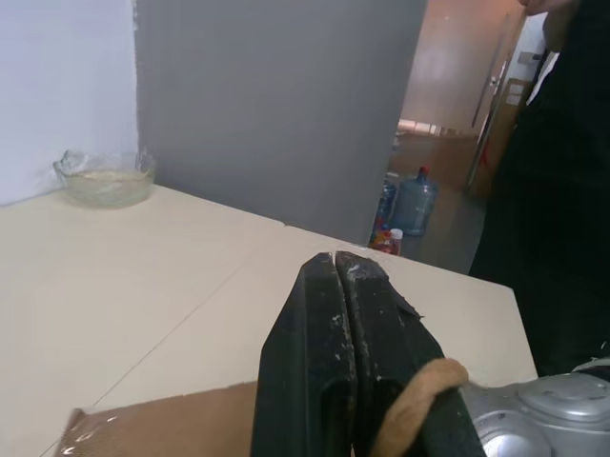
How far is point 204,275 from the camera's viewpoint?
503mm

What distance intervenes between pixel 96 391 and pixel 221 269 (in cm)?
22.6

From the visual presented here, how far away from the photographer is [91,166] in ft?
2.404

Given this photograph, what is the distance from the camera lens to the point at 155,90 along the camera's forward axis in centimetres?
79.2

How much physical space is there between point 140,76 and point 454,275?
0.742 m

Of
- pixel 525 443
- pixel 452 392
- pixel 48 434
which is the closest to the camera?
pixel 452 392

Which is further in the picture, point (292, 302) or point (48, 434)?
point (48, 434)

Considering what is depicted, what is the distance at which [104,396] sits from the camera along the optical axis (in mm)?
317

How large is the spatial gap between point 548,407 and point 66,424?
0.331m

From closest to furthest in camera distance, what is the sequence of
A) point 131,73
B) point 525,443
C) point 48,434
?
point 525,443 → point 48,434 → point 131,73

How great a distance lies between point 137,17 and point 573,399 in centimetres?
88.6

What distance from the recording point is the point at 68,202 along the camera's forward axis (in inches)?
25.50

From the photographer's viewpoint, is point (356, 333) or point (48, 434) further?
point (48, 434)

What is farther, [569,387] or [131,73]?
[131,73]

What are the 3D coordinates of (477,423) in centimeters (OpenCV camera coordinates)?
(8.1, 9.3, 18.0)

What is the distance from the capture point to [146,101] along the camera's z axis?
807 millimetres

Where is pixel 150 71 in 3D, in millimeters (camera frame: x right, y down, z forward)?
(-324, -327, 779)

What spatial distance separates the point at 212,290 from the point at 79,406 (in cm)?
19.3

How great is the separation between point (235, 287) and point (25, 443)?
257mm

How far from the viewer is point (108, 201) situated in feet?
2.130

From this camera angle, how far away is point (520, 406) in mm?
208

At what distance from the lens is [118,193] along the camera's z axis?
0.653 meters

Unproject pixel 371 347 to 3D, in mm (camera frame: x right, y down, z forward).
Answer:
(10, 19, 62)
